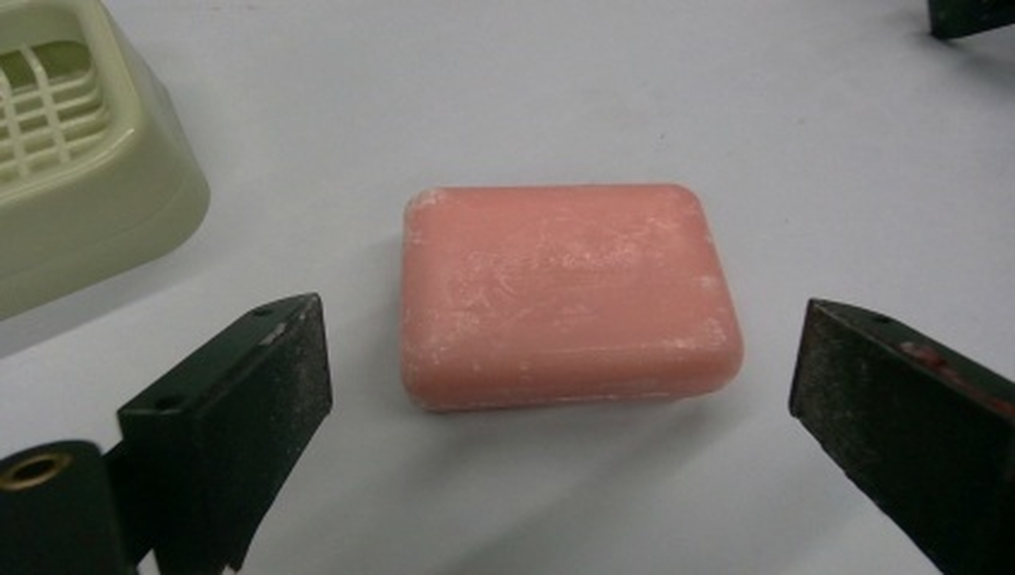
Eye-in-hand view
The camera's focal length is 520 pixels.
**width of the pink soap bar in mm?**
52

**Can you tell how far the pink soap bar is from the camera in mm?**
115

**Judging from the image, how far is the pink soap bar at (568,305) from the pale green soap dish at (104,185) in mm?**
117

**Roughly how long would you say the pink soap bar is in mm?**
74

